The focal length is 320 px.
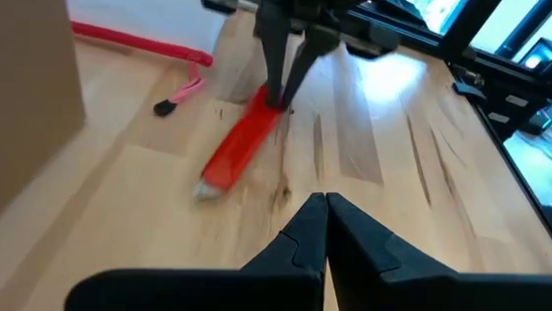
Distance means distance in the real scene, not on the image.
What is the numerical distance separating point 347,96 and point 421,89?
16.4cm

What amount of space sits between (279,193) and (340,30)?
16.5 cm

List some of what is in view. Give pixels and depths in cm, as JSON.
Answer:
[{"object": "bright red cutter", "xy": [241, 145], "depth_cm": 26.4}]

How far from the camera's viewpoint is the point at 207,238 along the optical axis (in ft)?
0.71

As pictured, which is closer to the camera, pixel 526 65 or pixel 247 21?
pixel 247 21

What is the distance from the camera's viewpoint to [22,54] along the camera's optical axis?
172 mm

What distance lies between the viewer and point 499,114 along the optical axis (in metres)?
0.68

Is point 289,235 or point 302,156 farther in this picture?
point 302,156

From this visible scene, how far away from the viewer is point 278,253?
0.07 meters

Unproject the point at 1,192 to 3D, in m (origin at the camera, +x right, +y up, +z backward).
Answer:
(-0.157, -0.021, -0.187)

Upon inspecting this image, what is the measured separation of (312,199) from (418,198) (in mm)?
248

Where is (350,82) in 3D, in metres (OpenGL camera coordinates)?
(0.101, 0.098, -0.429)

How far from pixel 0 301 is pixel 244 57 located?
1.021 ft

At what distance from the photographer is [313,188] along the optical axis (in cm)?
27.6

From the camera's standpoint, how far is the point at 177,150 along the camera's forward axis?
0.853ft

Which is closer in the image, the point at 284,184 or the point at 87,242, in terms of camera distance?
the point at 87,242

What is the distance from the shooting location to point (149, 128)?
10.49 inches

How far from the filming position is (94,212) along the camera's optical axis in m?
0.21
